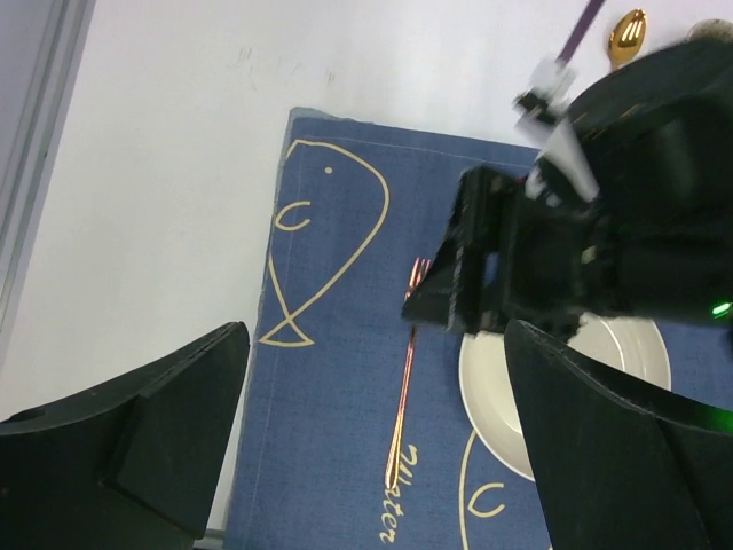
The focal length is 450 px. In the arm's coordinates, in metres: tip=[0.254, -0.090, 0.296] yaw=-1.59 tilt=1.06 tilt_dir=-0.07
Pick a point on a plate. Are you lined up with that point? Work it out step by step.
Plate: pixel (630, 344)
Going straight down, the gripper lands at: (353, 351)
Gap right in the picture ≈ 0.265 m
Gap up in the picture ≈ 0.004 m
Picture right, in the arm's axes = (cos(yaw), sin(yaw)) = (cos(-1.59), sin(-1.59)) = (-0.019, -1.000)
Picture up, in the arm's axes = (-sin(yaw), cos(yaw)) = (1.000, -0.019)
Move = gap right * picture right + gap up * picture up = 0.265 * (-0.019, -1.000) + 0.004 * (1.000, -0.019) = (-0.001, -0.265) m
New position = tip + move = (0.254, -0.090) + (-0.001, -0.265) = (0.253, -0.355) m
Distance to move = sqrt((-0.001)^2 + (-0.265)^2) = 0.265 m
Lined up (within 0.02 m)? 0.265 >= 0.02, so no
